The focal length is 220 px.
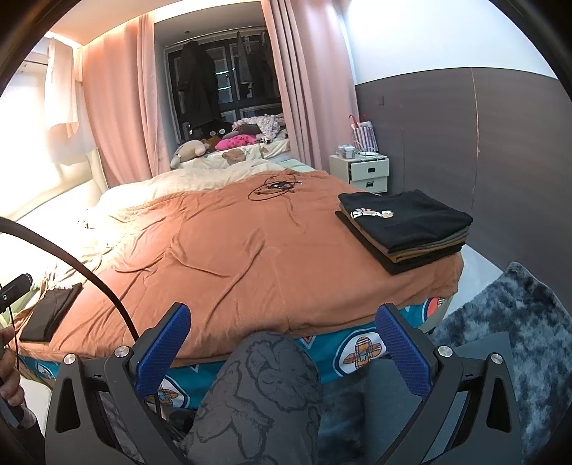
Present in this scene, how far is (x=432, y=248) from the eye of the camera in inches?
17.56

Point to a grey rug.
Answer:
[518, 340]

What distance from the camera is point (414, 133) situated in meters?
1.210

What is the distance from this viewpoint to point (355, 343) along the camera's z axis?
494 millimetres

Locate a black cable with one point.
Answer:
[275, 190]

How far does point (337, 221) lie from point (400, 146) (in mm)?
1160

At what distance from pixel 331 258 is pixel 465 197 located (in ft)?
3.489

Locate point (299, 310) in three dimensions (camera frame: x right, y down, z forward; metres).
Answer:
(0.030, 0.134, 0.430)

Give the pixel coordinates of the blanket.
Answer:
(232, 250)

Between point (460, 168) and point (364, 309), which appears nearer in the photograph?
point (364, 309)

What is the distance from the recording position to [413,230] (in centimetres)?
46.5

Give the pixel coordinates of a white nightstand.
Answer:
(360, 171)

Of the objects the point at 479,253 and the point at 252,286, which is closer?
the point at 252,286

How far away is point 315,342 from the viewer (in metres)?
0.475

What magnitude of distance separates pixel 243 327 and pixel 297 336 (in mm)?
121

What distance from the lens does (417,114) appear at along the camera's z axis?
1.119 metres

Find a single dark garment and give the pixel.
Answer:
(49, 311)

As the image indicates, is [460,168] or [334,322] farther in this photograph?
[460,168]

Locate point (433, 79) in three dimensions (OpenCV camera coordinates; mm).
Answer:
(889, -968, 866)

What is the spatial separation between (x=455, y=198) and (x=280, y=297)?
4.064 ft

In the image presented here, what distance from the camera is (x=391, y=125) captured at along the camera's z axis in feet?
4.559

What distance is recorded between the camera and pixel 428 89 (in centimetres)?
94.4
